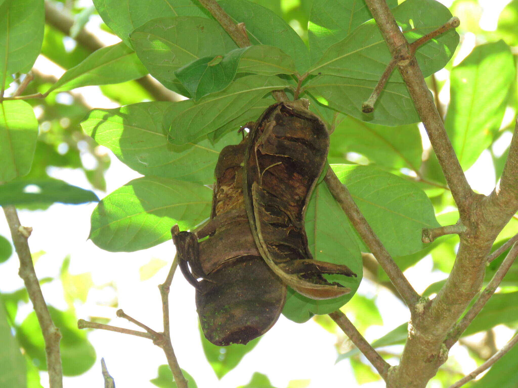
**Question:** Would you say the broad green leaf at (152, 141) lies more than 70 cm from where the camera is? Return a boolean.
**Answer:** false

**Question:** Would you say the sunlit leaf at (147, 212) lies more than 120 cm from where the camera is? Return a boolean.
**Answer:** false

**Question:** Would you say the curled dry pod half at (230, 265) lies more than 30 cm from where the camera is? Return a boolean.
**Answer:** true

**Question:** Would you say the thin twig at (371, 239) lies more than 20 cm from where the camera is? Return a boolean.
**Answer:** true

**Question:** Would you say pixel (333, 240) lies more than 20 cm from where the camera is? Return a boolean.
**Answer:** true

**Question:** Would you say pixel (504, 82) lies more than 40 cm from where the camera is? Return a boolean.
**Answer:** true

